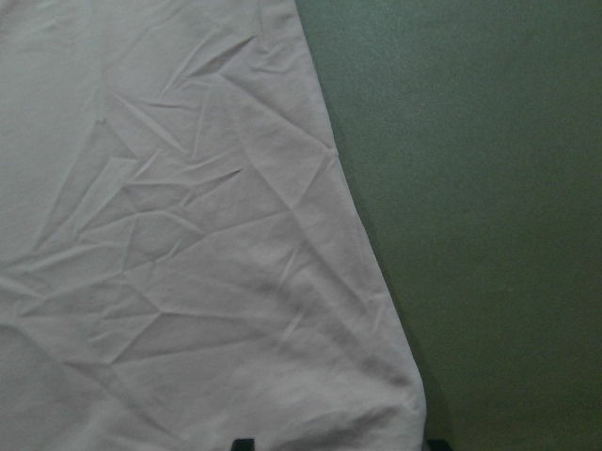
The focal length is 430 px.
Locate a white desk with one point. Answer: I can't tell, because I don't see any white desk.
